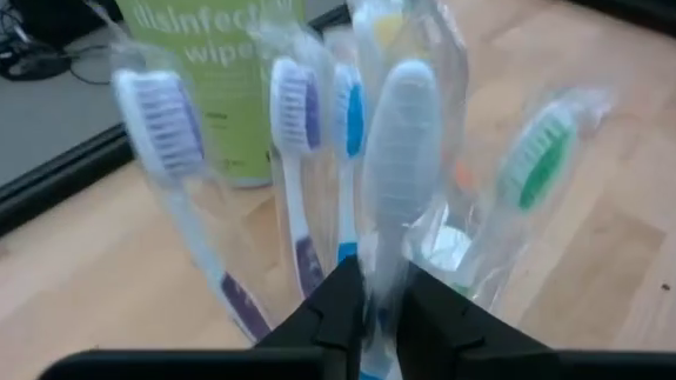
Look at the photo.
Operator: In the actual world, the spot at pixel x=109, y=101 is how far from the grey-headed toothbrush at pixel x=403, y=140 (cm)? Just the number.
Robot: 197
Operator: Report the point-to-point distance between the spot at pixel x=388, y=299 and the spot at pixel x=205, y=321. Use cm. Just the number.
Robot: 18
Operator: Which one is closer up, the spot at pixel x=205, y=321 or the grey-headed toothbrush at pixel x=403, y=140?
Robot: grey-headed toothbrush at pixel x=403, y=140
